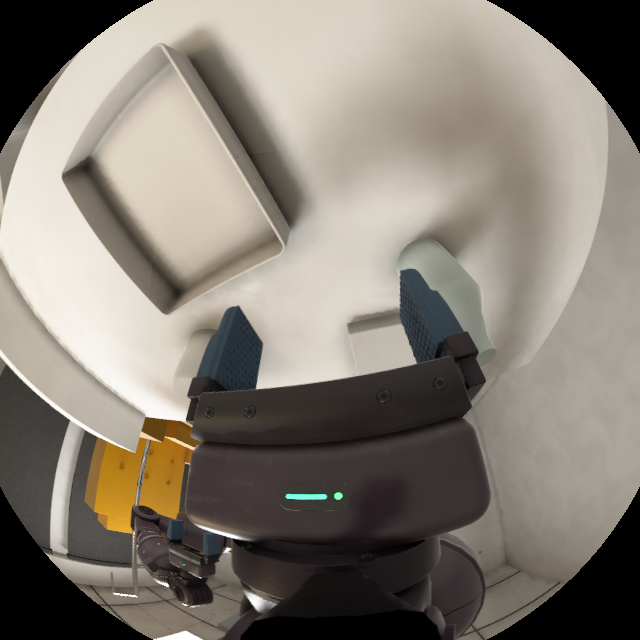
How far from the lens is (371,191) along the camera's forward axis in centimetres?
17.9

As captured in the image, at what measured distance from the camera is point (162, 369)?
0.39 m

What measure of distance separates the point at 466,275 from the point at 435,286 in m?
0.03

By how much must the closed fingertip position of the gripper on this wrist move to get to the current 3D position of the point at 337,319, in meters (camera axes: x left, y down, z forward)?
(-0.022, 0.005, 0.166)

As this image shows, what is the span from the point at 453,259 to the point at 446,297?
0.180 feet

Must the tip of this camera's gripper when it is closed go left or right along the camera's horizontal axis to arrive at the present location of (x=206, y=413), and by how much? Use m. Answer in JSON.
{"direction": "left", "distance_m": 0.043}

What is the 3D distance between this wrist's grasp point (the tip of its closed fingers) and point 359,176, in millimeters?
137

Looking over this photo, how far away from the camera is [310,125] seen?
0.13m

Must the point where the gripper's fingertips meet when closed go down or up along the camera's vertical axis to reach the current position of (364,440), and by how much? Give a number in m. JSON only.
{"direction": "down", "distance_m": 0.038}

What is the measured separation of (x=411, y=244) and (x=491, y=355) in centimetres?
14.2

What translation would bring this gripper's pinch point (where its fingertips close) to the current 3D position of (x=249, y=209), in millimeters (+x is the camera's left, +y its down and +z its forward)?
(70, -102, 54)

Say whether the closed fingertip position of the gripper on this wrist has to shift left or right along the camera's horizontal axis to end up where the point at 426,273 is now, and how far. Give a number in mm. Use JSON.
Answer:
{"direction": "right", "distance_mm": 96}

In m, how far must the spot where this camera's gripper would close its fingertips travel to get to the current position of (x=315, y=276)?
0.12

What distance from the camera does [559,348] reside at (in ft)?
3.45

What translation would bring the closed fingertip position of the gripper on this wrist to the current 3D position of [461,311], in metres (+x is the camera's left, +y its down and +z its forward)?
(-0.112, -0.001, 0.018)

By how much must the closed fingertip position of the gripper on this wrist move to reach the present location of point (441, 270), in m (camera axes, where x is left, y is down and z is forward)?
(-0.106, -0.039, 0.038)

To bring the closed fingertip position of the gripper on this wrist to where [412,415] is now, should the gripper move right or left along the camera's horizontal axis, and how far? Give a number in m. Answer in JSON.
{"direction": "right", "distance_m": 0.024}

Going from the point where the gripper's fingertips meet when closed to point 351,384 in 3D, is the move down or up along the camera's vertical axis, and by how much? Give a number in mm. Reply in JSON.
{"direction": "down", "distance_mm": 25}

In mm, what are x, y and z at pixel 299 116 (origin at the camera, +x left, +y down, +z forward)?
(17, -173, 127)

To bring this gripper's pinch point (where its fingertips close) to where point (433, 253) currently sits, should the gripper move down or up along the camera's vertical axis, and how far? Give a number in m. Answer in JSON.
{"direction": "up", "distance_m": 0.060}
